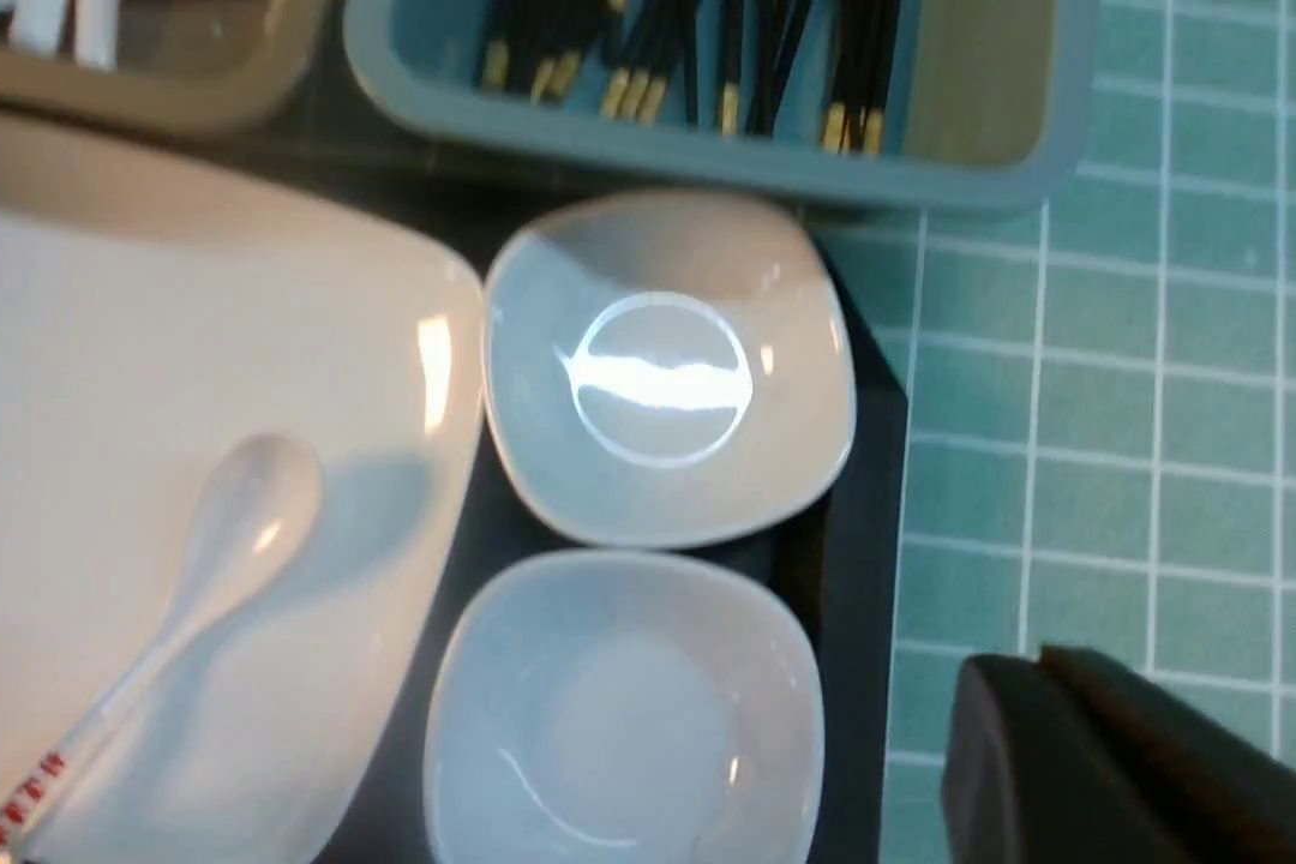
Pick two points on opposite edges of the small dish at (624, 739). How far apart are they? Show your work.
Actual size ~ 13.0 cm
Edges: (431, 707), (822, 707)
Apparent size = 822 - 431 = 391 px
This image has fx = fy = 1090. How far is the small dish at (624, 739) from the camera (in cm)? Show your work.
Distance from the camera = focal length * actual size / apparent size = 1090 * 13.0 / 391 = 36.2 cm
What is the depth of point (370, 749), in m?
0.37
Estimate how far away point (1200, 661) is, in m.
0.40
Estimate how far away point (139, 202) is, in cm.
39.2
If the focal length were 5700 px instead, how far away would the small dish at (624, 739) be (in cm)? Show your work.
Distance from the camera = focal length * actual size / apparent size = 5700 * 13.0 / 391 = 189.5 cm
